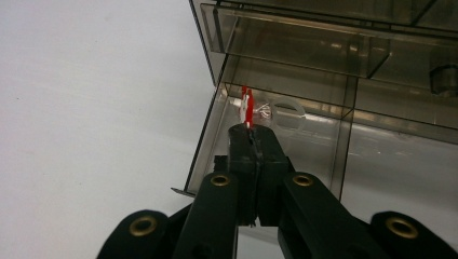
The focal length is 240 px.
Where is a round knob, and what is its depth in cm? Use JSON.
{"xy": [445, 78], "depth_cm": 8.9}
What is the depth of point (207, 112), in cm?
15.2
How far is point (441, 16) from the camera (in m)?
0.07
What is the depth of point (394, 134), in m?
0.14
